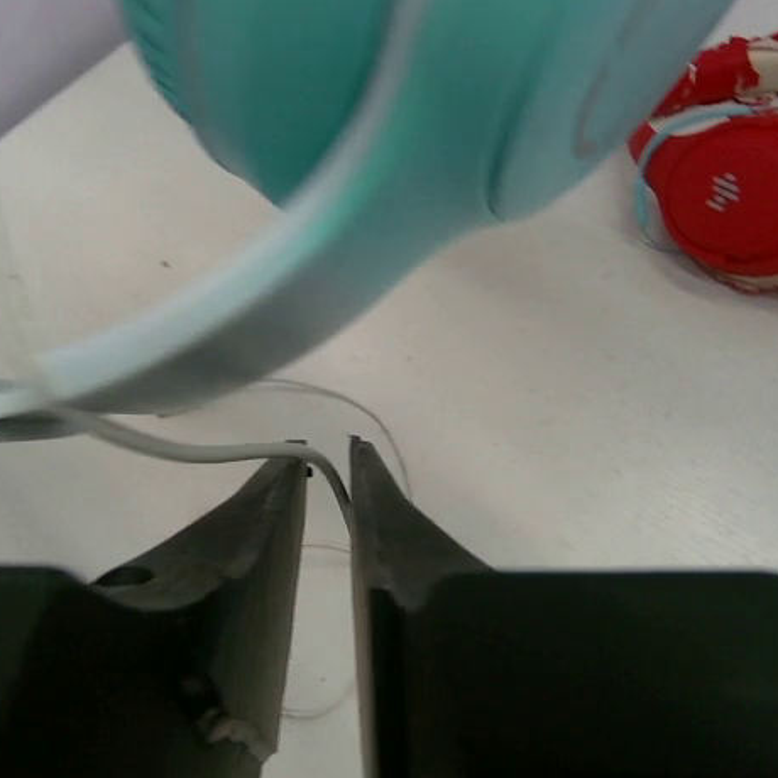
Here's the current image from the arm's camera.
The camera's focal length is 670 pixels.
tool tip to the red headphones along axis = 16.9 cm
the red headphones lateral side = Right
